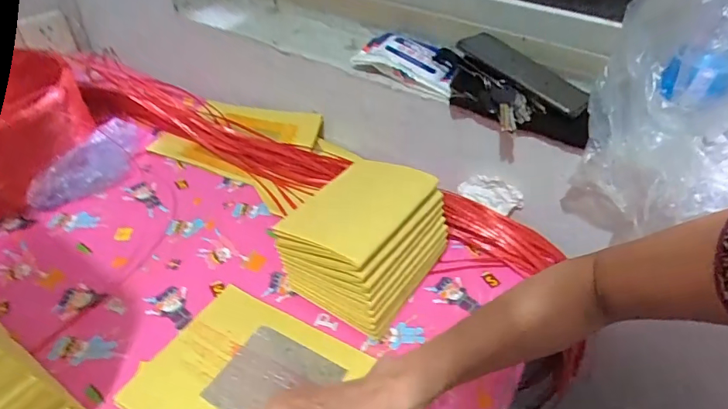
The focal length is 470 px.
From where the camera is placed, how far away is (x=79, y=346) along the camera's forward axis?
46.9 centimetres

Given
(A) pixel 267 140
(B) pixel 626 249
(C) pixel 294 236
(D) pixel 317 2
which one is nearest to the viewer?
(B) pixel 626 249

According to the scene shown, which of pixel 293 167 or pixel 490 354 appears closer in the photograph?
pixel 490 354

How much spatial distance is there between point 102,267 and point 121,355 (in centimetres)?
13.3

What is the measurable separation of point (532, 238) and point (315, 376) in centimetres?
31.1

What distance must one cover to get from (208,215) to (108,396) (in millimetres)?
251

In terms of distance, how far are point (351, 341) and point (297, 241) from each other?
0.387ft

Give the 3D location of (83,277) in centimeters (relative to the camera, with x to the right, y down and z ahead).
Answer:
(-32.4, 8.4, 53.7)

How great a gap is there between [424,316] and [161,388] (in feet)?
0.881

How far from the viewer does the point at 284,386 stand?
436mm

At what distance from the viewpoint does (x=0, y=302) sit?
1.657 ft

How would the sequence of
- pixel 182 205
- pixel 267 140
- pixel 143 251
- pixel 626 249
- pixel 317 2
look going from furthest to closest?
1. pixel 317 2
2. pixel 267 140
3. pixel 182 205
4. pixel 143 251
5. pixel 626 249

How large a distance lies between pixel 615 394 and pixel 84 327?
0.743 m

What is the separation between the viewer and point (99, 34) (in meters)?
0.987

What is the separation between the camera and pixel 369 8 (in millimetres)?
798

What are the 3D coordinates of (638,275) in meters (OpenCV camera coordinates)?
(0.202, 0.052, 0.343)

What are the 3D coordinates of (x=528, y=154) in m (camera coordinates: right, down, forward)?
(0.197, -0.060, 0.557)

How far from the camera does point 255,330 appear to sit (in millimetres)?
481

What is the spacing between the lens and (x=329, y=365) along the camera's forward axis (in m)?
0.449

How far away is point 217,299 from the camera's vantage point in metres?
0.510

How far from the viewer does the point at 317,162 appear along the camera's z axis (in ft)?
2.195

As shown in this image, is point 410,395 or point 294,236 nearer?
point 410,395

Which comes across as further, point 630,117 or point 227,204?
point 227,204
